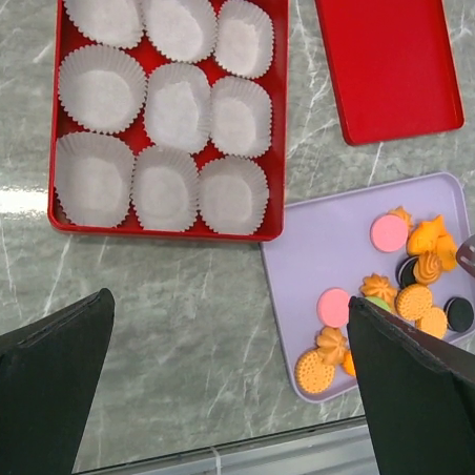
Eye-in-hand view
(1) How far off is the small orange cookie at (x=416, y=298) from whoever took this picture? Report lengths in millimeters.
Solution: 498 mm
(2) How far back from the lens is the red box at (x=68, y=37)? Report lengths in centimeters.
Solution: 35.6 cm
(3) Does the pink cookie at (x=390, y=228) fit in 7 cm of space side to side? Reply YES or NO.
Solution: YES
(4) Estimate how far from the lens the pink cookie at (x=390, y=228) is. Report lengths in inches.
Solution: 19.3 in
